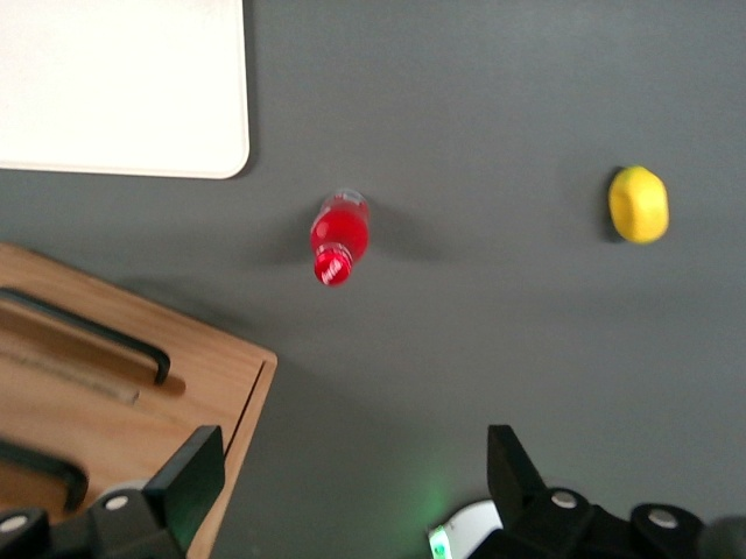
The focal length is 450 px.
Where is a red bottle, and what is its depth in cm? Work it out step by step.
Location: (340, 226)
Endpoints: (310, 236), (367, 239)
Size in the image = √((367 − 310)² + (239 − 236)²) = 57 px
Real size ≈ 5.0 cm
Distance from the camera = focal length × real size ÷ size in the image = 450 × 5.0 ÷ 57 = 39.5 cm
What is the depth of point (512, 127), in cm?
47.0
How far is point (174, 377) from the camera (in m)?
0.438
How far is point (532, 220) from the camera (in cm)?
51.0
